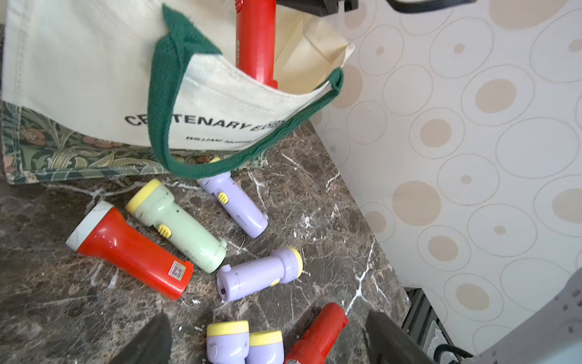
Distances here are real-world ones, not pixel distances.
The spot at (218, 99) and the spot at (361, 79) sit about 56.8 cm from each other.
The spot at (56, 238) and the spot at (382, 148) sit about 64.6 cm from each other.
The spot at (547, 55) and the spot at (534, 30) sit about 4.6 cm from each other.
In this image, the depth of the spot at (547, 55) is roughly 47.1 cm.
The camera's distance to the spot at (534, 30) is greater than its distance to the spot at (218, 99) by 29.9 cm.
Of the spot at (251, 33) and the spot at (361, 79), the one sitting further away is the spot at (361, 79).
